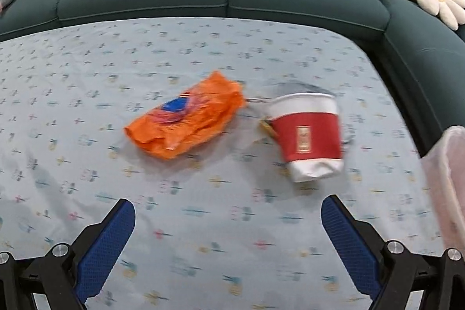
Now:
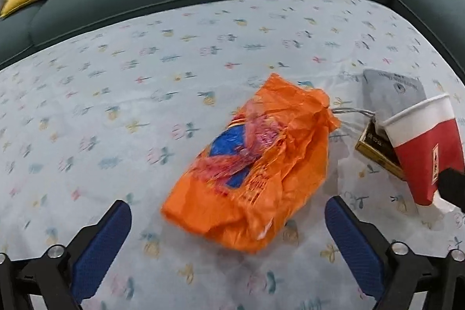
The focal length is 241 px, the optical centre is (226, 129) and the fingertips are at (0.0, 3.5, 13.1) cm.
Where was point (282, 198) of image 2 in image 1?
[191, 135]
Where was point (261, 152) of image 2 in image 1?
[190, 112]
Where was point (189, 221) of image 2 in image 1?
[137, 136]
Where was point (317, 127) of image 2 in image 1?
[229, 104]
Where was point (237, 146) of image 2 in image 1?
[179, 108]
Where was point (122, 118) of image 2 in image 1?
[118, 82]
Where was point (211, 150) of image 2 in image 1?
[163, 107]
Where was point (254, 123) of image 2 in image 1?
[194, 98]
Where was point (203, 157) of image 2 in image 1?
[157, 110]
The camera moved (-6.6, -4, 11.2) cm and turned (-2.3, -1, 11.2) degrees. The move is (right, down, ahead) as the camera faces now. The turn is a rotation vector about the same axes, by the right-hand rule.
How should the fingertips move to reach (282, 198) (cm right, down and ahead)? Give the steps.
Match in image 1: (191, 135)
Lens distortion: small
Without the rotation = (191, 135) rotated by (2.3, 1, -11.2) degrees = (196, 132)
Shift in x = 196 − 282 = -86 px
Pixels from centre = 196 − 226 = -30 px
Depth = (focal length × move right − pixels from centre × move ahead) / shift = (241 × (-6.6) − (-30) × 11.2) / (-86) = (-1590.6 − (-336)) / (-86) = -1254.6 / (-86) = 14.6 cm
Right of the camera ≈ 3.5 cm
Down from the camera ≈ 4.4 cm
Offset = (right, down, depth) − fingertips = (3.5, 4.4, 14.6) − (0.0, 3.5, 13.1) = (3.5, 0.9, 1.5) cm
Between the fingers? maybe
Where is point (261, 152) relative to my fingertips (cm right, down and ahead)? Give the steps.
Match in image 1: (190, 112)
Lens distortion: small
Without the rotation = (190, 112) rotated by (2.3, 1, -11.2) degrees = (191, 109)
Shift in x = 191 − 261 = -70 px
Pixels from centre = 191 − 226 = -35 px
Depth = (focal length × move right − pixels from centre × move ahead) / shift = (241 × (-6.6) − (-35) × 11.2) / (-70) = (-1590.6 − (-392)) / (-70) = -1198.6 / (-70) = 17.1 cm
Right of the camera = (x − centre x) × depth / focal length = (261 − 226) × 17.1 / 241 = 2.5 cm
Down from the camera = (y − centre y) × depth / focal length = (152 − 129) × 17.1 / 241 = 1.6 cm
Offset = (right, down, depth) − fingertips = (2.5, 1.6, 17.1) − (0.0, 3.5, 13.1) = (2.5, -1.9, 4.0) cm
Between the fingers? no
